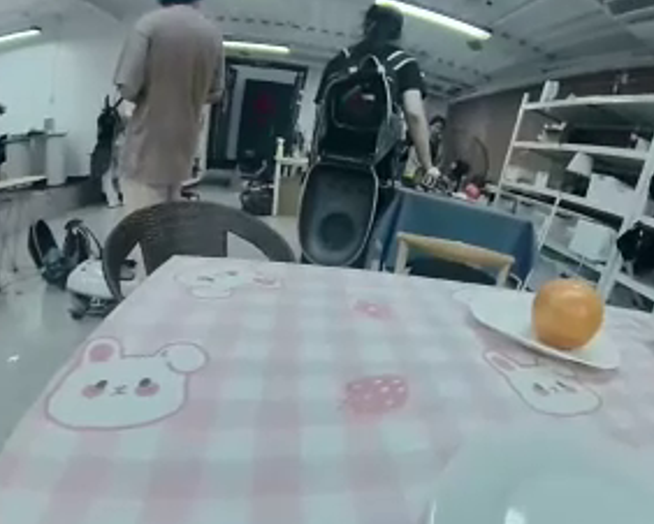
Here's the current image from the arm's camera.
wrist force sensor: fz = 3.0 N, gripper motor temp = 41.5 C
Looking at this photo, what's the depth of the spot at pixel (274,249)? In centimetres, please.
121 cm.
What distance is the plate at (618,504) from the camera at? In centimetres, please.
9 cm.
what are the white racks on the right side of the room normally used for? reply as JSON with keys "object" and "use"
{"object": "shelves", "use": "storing items"}
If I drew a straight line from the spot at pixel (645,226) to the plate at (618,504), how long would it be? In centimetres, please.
246 cm.
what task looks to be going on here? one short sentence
It looks like a tabletop pick-and-place task with tableware and a round orange fruit, though no grasp is visible yet.
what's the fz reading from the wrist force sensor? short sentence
The wrist force sensor reads fz = 3.0 N.
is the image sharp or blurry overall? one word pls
Blurry
